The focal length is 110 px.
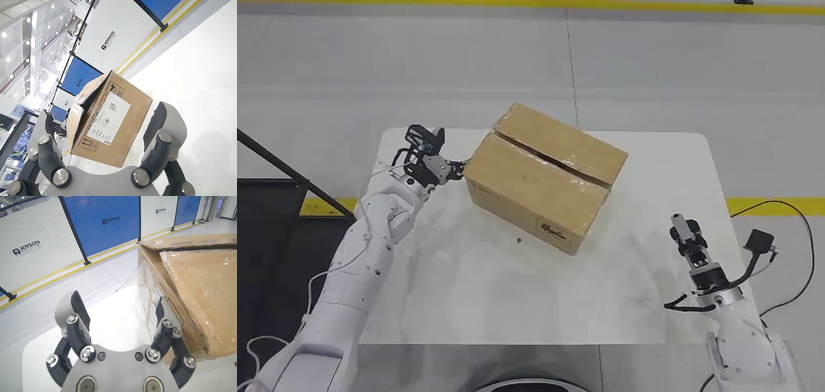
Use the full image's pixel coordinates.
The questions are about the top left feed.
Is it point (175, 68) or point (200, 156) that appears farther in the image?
point (175, 68)

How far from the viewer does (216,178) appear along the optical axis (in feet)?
0.534

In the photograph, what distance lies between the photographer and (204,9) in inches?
49.17

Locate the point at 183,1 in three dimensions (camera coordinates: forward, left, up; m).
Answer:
(1.569, -0.958, 1.392)

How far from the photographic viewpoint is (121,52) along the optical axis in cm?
229.6

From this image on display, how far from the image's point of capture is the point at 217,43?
0.263 metres

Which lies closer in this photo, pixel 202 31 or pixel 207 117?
pixel 207 117

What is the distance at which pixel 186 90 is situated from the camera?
277 millimetres

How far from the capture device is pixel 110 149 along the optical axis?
12.01 inches

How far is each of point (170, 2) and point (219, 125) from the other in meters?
2.082

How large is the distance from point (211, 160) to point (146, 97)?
202 millimetres

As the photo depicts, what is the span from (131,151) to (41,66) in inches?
287.29

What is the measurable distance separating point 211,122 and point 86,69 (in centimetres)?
267.0

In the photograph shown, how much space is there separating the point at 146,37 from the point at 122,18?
1.791ft

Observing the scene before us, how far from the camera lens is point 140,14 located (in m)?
1.750

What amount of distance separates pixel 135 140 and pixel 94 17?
216.3 cm

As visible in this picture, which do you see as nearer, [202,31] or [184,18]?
[202,31]

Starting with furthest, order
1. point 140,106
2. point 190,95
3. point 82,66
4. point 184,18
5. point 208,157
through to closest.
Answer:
point 82,66 → point 184,18 → point 140,106 → point 190,95 → point 208,157

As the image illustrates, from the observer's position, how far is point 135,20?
1.811 metres

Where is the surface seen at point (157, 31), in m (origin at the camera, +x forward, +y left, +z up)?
(1.925, -0.679, 1.135)

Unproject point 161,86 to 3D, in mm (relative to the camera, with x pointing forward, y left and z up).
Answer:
(352, -134, 30)

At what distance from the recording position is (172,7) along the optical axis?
1627mm

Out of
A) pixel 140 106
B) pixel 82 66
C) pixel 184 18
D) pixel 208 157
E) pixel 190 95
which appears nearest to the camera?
pixel 208 157
